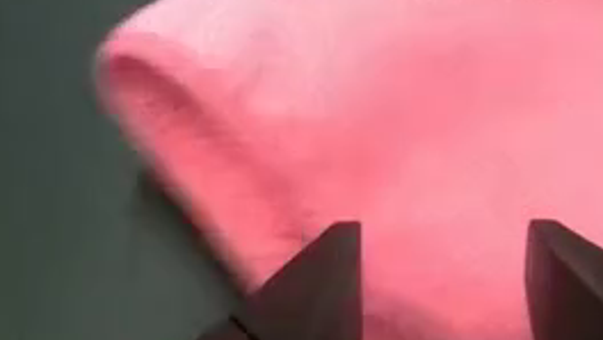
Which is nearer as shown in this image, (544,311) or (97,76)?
(544,311)

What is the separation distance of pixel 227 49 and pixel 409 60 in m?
0.031

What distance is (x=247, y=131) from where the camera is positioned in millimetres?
118

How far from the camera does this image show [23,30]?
15.3 centimetres

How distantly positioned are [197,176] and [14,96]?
0.046 metres

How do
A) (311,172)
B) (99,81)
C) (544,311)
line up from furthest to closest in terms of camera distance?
(99,81) > (311,172) > (544,311)

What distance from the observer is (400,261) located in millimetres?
111

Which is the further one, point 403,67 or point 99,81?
point 99,81

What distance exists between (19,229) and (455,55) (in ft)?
0.266

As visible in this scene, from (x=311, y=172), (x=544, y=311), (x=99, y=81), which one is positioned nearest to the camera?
(x=544, y=311)

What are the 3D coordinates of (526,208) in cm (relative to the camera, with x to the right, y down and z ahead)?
(3.7, 0.6, 11.7)

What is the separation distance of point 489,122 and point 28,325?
8.3 cm

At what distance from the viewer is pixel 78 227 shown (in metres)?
0.134

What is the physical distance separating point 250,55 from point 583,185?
60 millimetres

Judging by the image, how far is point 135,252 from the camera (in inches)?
5.22

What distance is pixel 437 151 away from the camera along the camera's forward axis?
0.394 feet

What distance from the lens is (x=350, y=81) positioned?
0.121 meters

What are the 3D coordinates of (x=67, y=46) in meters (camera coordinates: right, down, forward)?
(-0.046, -0.025, 0.153)

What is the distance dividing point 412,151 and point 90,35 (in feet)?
0.244

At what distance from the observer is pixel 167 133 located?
12.6 centimetres

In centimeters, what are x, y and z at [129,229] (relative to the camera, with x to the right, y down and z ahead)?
(-3.0, 1.0, 13.5)

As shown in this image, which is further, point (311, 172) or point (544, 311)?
point (311, 172)

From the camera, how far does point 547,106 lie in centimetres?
12.7
